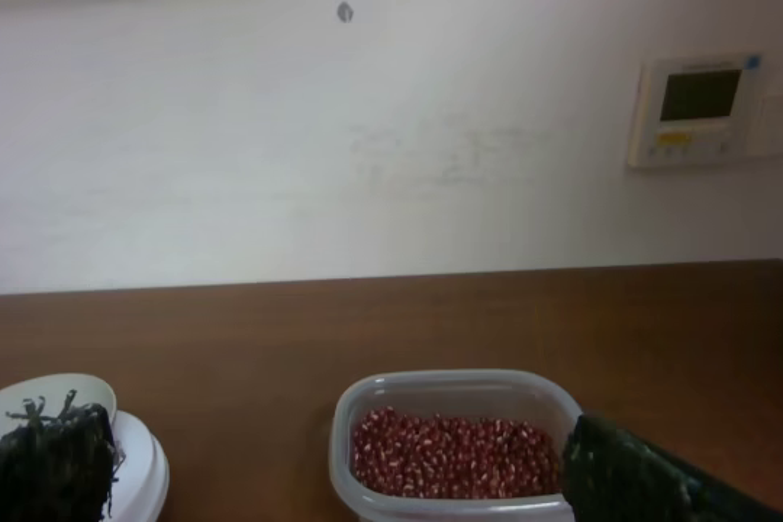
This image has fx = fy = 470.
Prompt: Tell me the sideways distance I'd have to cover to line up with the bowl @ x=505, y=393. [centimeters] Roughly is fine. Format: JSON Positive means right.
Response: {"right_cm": 11}

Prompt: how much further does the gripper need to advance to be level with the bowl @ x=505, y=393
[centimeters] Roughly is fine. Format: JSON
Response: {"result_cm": 20}

